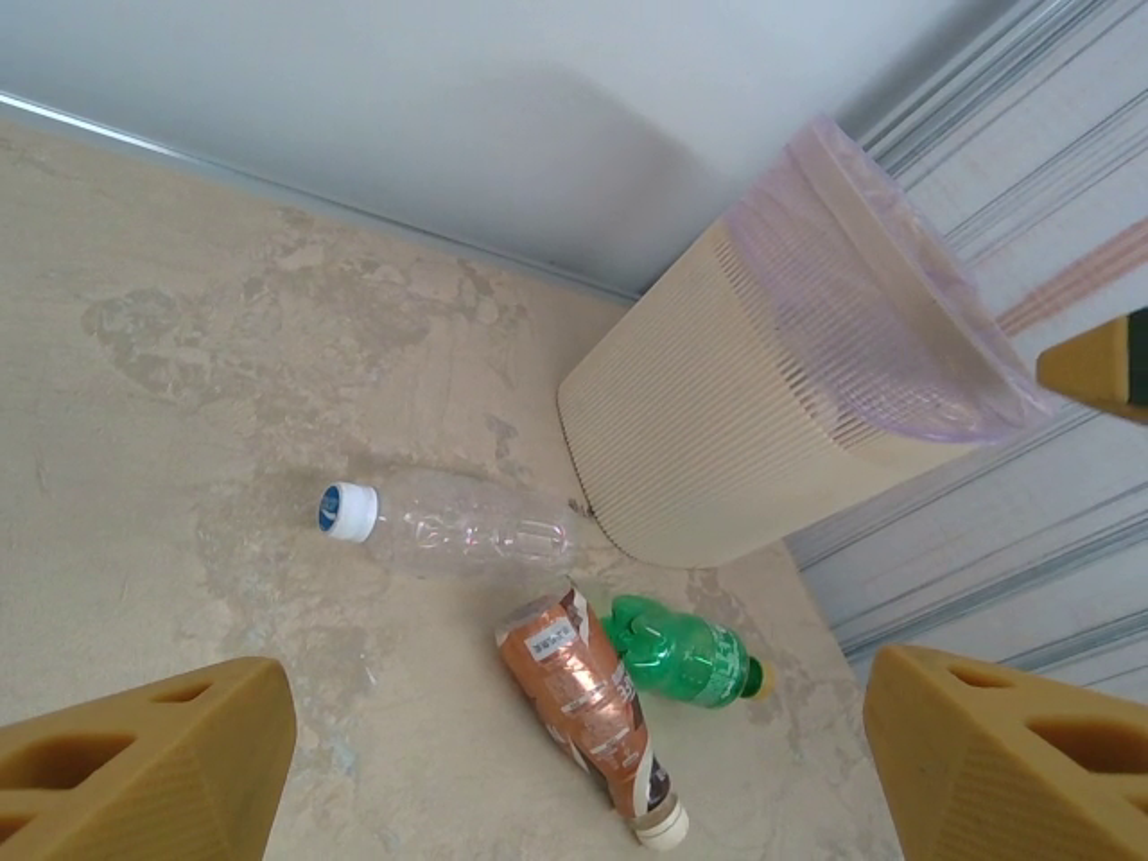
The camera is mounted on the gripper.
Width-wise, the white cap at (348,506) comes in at 32 mm.
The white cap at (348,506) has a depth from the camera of 368 mm.
